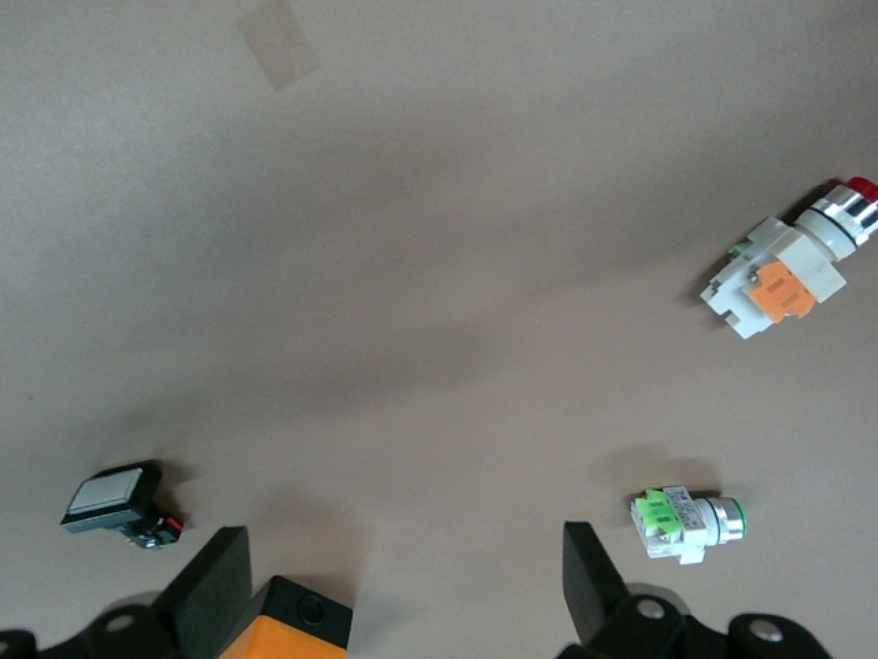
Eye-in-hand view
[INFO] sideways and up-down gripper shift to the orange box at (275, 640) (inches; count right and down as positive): [-4.0, 6.2]
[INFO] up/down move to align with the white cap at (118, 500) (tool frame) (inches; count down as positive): 1.9
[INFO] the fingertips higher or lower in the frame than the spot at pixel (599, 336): lower
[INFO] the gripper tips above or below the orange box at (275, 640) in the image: above
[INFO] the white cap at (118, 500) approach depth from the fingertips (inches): 5.7
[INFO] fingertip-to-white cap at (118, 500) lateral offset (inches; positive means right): -7.2
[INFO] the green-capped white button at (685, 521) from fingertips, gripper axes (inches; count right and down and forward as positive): [6.2, 2.5, 5.9]
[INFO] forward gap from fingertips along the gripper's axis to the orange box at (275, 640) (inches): 6.9
